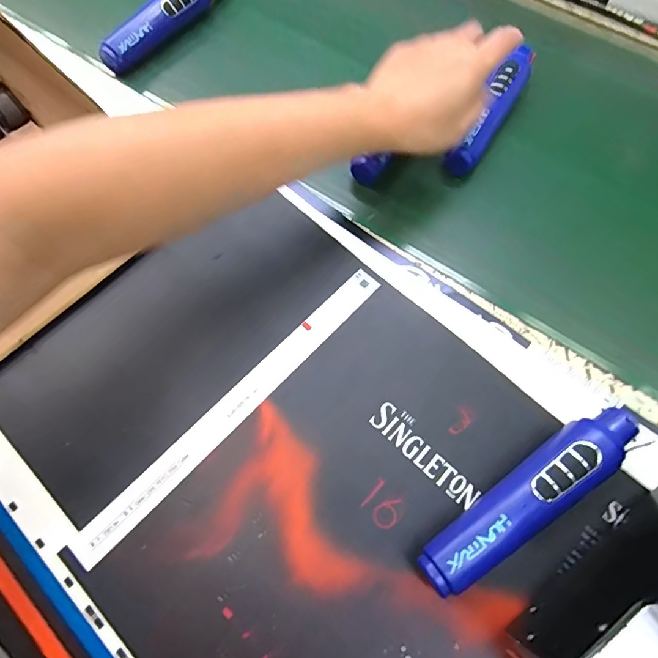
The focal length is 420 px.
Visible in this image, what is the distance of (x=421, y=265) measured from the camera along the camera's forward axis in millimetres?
376

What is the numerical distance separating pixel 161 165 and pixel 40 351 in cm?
20.4

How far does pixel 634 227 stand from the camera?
0.414 meters

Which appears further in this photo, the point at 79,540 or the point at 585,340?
the point at 585,340

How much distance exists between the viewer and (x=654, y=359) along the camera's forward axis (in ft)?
1.261

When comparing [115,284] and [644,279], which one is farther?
[644,279]

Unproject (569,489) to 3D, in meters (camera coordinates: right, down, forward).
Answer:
(0.153, 0.102, 0.269)

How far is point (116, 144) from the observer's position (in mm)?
213

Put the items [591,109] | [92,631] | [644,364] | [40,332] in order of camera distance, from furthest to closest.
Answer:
[591,109] → [644,364] → [40,332] → [92,631]

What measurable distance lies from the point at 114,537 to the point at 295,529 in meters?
0.122

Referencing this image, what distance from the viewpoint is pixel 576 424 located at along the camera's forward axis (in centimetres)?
29.7

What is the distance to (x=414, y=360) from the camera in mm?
337

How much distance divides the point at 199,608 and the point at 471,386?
0.791 feet

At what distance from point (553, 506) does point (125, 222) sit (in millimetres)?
312

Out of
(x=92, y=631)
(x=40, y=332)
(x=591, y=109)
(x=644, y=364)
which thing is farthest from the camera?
(x=591, y=109)

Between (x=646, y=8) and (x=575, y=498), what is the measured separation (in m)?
0.568

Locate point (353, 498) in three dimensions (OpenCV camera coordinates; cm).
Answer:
(1.7, 11.9, 29.8)

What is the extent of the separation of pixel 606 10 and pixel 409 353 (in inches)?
20.09

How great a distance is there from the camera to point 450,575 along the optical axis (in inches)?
10.05

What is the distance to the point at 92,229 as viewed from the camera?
226mm

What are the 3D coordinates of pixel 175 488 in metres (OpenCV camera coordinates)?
(-0.108, 0.113, 0.299)

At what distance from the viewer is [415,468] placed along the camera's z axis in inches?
12.09
